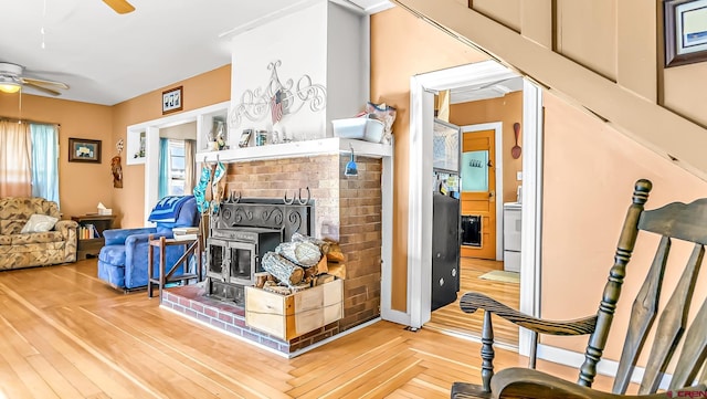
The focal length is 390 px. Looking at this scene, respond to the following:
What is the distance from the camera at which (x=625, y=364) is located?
1.10 m

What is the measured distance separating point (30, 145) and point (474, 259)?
7.22 meters

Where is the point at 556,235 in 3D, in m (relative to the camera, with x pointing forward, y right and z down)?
(2.48, 1.28, 0.23)

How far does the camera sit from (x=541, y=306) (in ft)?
8.29

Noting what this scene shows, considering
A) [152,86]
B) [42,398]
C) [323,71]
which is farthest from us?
[152,86]

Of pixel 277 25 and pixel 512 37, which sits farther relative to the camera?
pixel 277 25

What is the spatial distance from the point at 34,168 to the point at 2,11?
3587 mm

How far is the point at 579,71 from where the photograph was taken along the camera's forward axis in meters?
0.99

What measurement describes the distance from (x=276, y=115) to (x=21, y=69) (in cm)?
404

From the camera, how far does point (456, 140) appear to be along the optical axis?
13.4 ft

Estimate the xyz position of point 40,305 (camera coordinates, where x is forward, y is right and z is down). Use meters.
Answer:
(3.65, -2.90, 0.98)

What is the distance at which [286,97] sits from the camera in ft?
11.1

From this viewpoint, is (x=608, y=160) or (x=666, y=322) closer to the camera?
(x=666, y=322)

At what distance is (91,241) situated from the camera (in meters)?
6.20

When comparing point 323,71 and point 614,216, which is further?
point 323,71

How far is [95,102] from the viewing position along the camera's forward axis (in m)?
6.82

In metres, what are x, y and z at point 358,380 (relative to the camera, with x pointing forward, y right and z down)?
(2.23, 0.03, 1.03)

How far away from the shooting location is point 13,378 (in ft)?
7.27

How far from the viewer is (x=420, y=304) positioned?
10.1 ft

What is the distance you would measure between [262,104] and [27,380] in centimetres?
255

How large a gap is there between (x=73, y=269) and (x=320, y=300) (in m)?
4.54

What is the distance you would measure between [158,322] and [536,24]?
3350mm

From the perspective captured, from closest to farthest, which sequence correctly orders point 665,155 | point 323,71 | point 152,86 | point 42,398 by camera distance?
point 665,155
point 42,398
point 323,71
point 152,86
